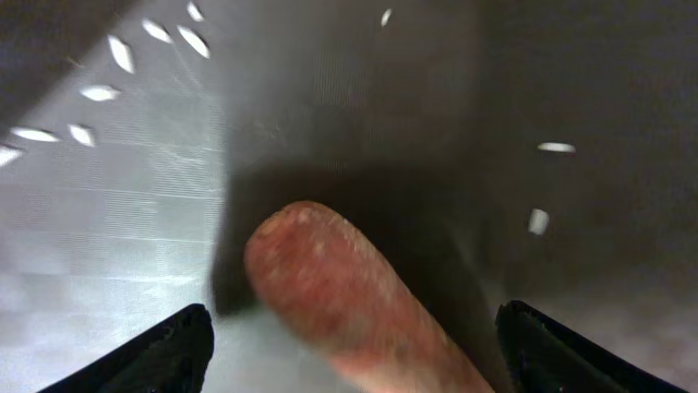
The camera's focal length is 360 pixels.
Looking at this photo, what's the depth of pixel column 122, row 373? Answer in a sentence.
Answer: Measured from the camera, pixel column 122, row 373 is 6 cm away.
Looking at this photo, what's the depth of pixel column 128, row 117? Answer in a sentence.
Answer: Measured from the camera, pixel column 128, row 117 is 8 cm away.
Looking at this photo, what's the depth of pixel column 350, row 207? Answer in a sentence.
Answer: Measured from the camera, pixel column 350, row 207 is 9 cm away.
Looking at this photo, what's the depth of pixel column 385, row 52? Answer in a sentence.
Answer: Measured from the camera, pixel column 385, row 52 is 8 cm away.
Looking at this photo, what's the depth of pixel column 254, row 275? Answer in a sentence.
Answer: Measured from the camera, pixel column 254, row 275 is 7 cm away.
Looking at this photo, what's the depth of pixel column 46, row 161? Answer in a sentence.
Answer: Measured from the camera, pixel column 46, row 161 is 8 cm away.
